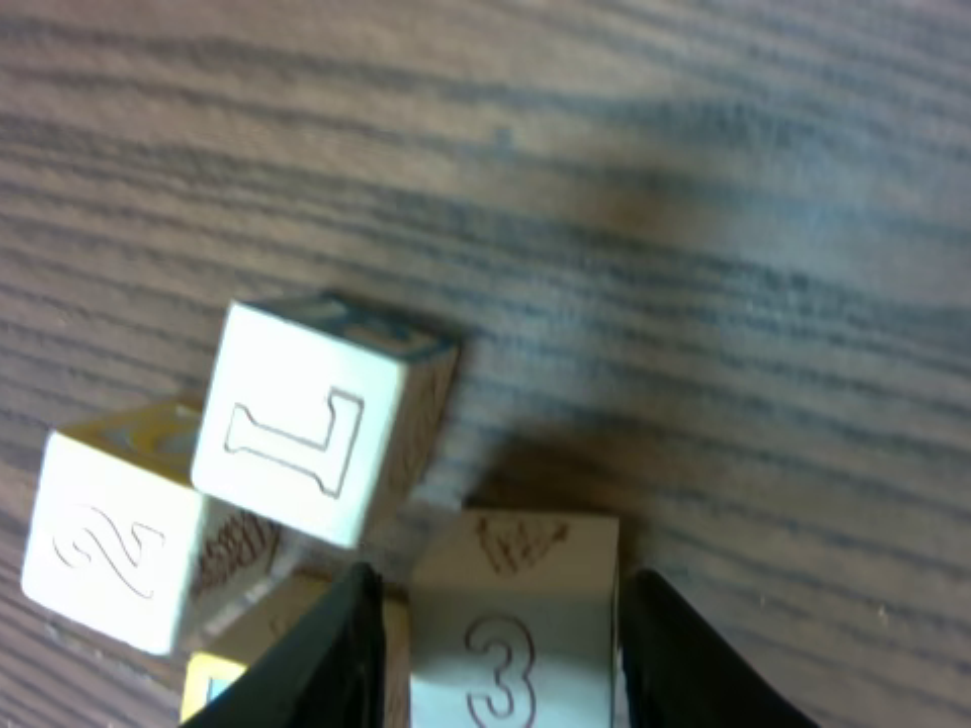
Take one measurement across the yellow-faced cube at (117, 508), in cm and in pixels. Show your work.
True size ~ 3.9 cm
Opposite edges: (65, 427), (193, 626)
Apparent size = sqrt((193 - 65)**2 + (626 - 427)**2) = 237 px
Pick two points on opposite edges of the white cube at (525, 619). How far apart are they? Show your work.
True size ~ 2.8 cm
Opposite edges: (413, 619), (613, 619)
Apparent size = 613 - 413 = 200 px
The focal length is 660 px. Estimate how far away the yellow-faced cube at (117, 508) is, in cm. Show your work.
Distance from the camera = focal length * true size / apparent size = 660 * 3.9 / 237 = 10.9 cm
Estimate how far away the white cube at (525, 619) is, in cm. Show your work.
Distance from the camera = focal length * true size / apparent size = 660 * 2.8 / 200 = 9.2 cm
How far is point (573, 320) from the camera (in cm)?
11.9
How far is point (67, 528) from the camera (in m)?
0.107
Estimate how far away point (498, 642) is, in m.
0.092
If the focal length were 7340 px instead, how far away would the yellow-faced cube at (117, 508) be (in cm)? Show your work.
Distance from the camera = focal length * true size / apparent size = 7340 * 3.9 / 237 = 120.8 cm
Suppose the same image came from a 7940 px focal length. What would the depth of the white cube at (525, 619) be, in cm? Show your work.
Distance from the camera = focal length * true size / apparent size = 7940 * 2.8 / 200 = 111.2 cm
